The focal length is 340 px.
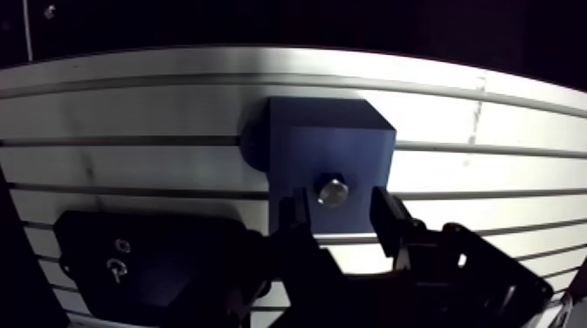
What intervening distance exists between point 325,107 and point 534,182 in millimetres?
263

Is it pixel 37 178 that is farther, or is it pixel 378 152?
pixel 37 178

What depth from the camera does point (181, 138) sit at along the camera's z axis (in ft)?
0.869

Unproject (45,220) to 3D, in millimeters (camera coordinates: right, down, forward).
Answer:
(-254, 57, 294)

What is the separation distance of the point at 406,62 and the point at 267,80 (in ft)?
0.356

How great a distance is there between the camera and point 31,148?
257 mm

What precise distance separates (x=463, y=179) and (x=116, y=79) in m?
0.319

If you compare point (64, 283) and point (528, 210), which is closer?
point (528, 210)

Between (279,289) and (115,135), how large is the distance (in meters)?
0.223

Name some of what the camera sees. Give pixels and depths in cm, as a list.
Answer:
- blue block [336, 143]: 19.0 cm
- bolt [332, 191]: 19.2 cm

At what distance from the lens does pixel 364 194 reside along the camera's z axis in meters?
0.204

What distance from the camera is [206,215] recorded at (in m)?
0.295

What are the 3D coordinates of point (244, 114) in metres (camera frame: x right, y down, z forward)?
(-0.028, -0.040, 0.253)

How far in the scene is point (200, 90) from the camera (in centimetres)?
24.4

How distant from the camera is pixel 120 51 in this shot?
23.1 cm

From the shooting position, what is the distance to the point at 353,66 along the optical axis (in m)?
0.239

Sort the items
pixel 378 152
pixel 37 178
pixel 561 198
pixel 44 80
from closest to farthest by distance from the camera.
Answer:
pixel 378 152 → pixel 44 80 → pixel 37 178 → pixel 561 198

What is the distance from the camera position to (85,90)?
0.239 meters
